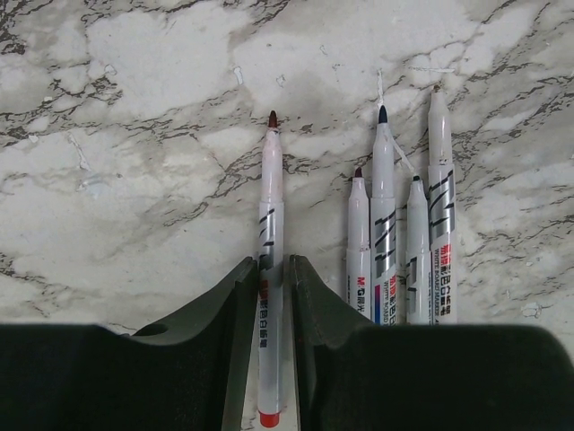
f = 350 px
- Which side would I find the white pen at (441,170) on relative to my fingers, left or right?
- For the white pen at (441,170), it's right.
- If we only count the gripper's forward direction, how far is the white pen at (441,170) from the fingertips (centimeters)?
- 2.1 centimeters.
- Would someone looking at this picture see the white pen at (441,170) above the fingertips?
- Yes.
